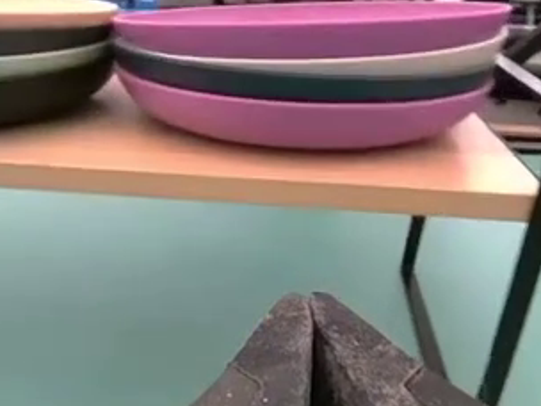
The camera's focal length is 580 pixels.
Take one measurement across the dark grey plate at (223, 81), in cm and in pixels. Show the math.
Physical span ≈ 14.6 cm
Edges: (125, 69), (468, 90)
Apparent span = √((468 - 125)² + (90 - 69)²) = 344 px
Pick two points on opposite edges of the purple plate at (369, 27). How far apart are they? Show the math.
Physical span ≈ 16.2 cm
Edges: (120, 35), (502, 25)
Apparent span = √((502 - 120)² + (35 - 25)²) = 382 px
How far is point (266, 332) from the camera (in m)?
0.09
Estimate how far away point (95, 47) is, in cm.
28.1
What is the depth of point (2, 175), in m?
0.23
